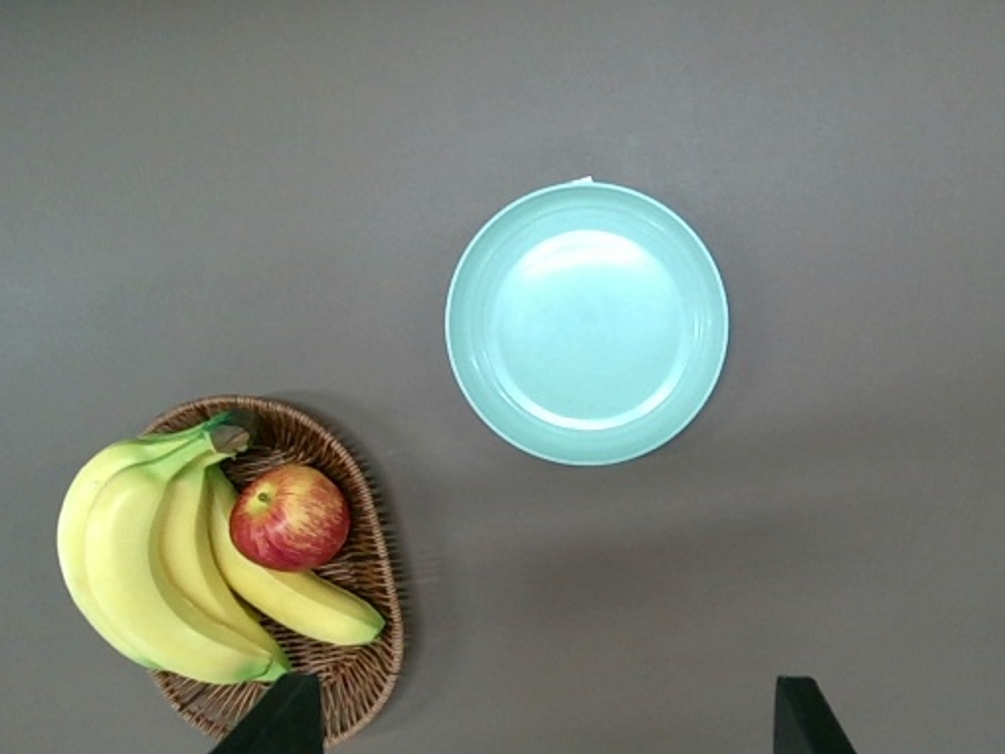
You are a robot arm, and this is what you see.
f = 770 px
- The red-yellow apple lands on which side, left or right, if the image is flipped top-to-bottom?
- Left.
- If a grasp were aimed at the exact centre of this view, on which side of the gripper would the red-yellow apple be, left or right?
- Left.
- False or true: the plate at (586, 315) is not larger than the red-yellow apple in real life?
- False.
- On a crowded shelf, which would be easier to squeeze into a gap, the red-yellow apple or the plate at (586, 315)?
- The red-yellow apple.
